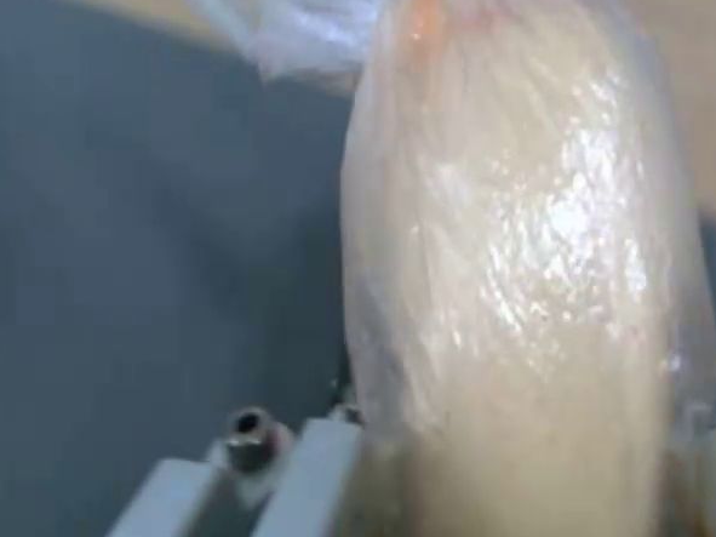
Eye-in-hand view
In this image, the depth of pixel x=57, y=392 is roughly 156 millimeters.
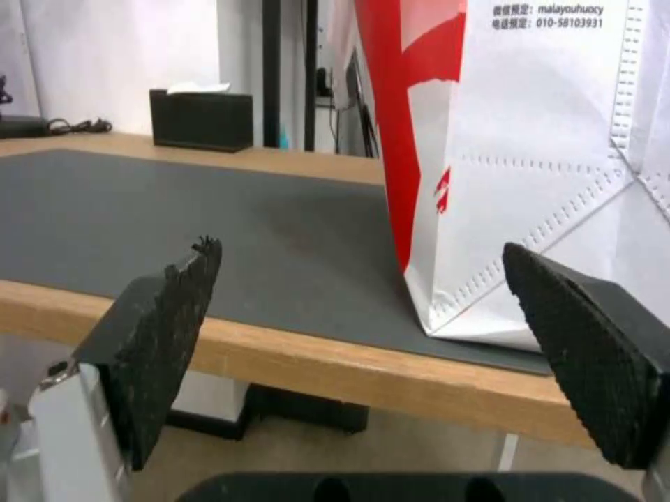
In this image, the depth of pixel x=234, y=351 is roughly 261 millimeters.
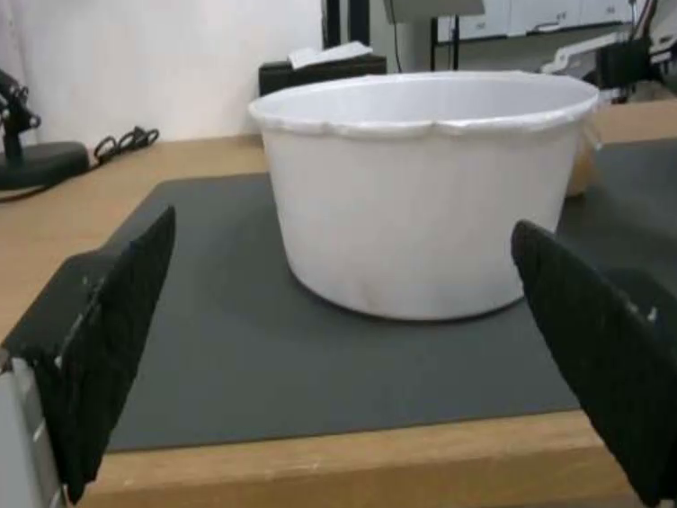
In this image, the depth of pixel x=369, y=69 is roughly 656 millimeters.
